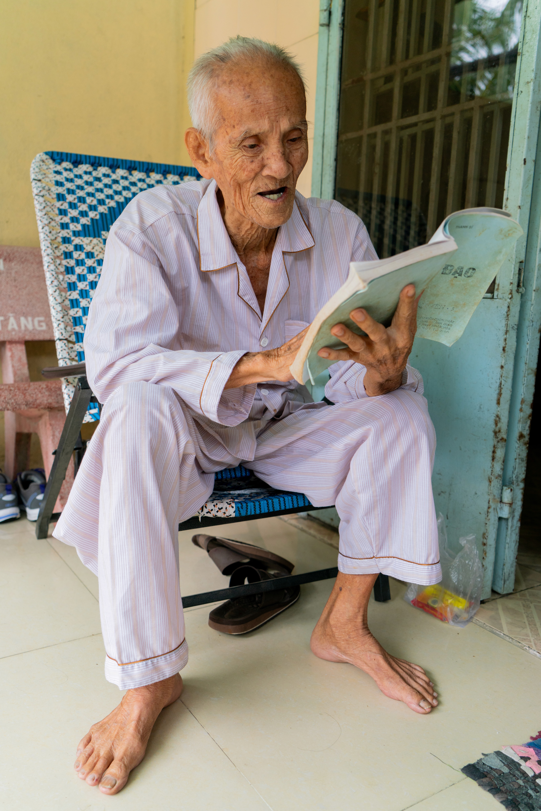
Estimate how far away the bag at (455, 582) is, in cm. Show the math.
Endpoints: (472, 534), (437, 618)
Actual size ~ 18.8 cm
Size in the image = sqrt((472 - 437)**2 + (618 - 534)**2) = 91 px
Focal length ~ 680 px
Depth = focal length * actual size / size in the image = 680 * 18.8 / 91 = 140.5 cm
